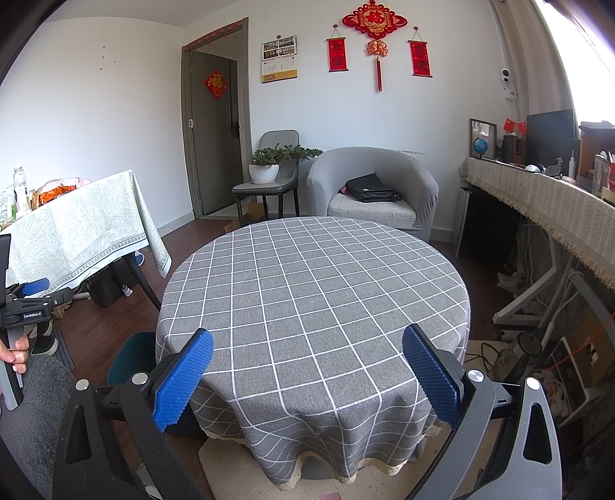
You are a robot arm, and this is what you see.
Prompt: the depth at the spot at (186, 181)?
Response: 2.27 m

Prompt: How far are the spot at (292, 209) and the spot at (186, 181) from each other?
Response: 1.29 m

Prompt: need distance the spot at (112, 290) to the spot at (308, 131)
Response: 1.80 m

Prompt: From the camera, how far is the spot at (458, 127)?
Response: 1.25 m

